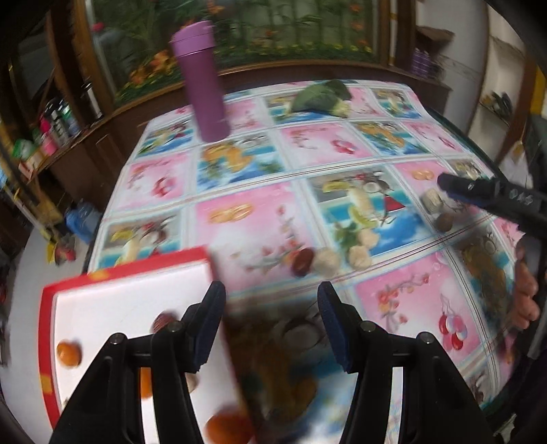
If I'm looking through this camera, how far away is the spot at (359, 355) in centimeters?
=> 6 centimeters
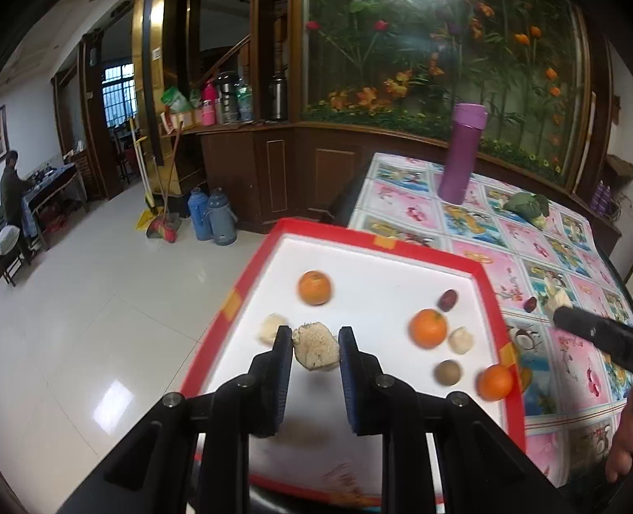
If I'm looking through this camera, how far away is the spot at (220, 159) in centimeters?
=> 145 centimeters
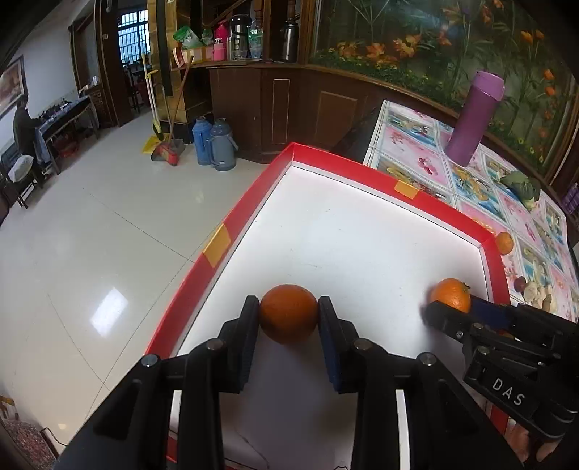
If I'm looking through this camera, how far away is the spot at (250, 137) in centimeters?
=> 141 centimeters
